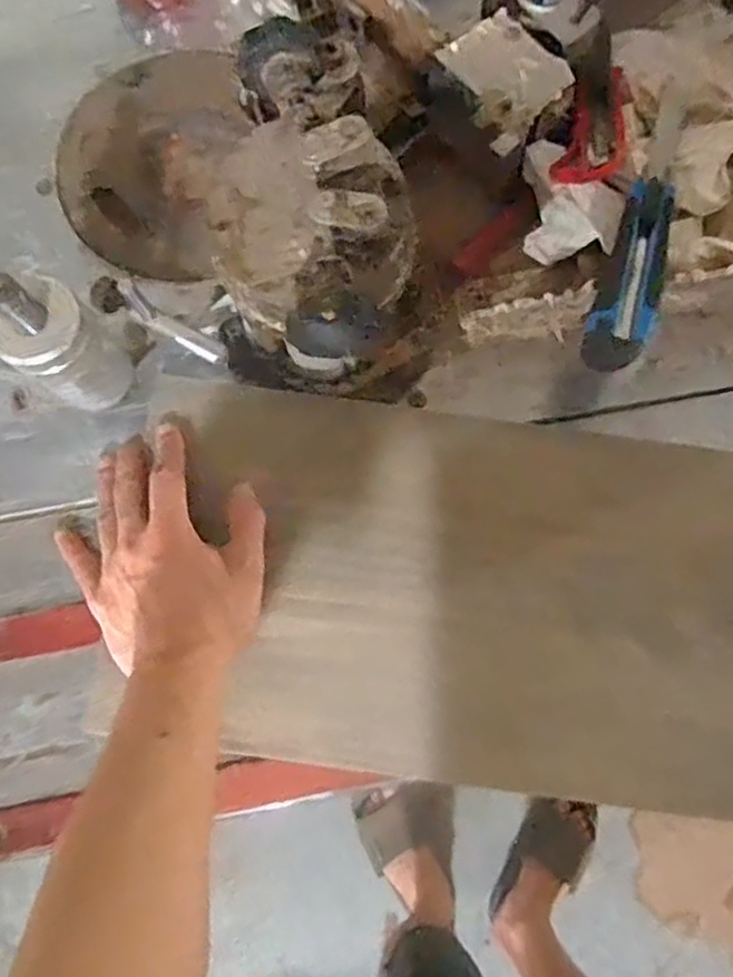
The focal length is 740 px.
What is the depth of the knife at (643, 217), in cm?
48.9
